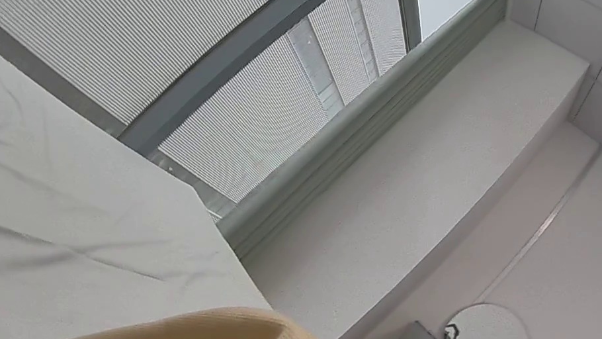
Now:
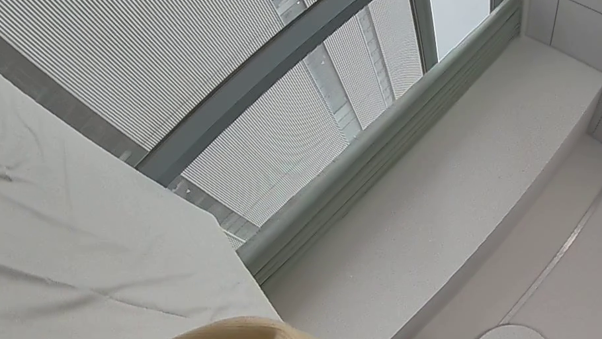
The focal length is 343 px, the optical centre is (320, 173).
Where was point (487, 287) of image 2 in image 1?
[463, 266]
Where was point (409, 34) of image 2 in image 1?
[394, 13]
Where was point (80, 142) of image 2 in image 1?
[61, 109]
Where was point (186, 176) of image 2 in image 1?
[163, 150]
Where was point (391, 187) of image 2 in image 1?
[371, 164]
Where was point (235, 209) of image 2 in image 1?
[213, 185]
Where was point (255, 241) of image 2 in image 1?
[234, 215]
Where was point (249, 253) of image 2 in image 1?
[228, 227]
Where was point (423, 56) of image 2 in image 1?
[407, 36]
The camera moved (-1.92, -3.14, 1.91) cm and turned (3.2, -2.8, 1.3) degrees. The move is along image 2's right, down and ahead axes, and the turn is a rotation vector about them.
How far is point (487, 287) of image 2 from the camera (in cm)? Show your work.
Match in image 1: (463, 266)
Lens distortion: too large to triangulate
Depth ~ 235.2 cm
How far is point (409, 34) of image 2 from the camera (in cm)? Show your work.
Match in image 1: (394, 13)
Lens distortion: too large to triangulate
Depth ~ 190.4 cm
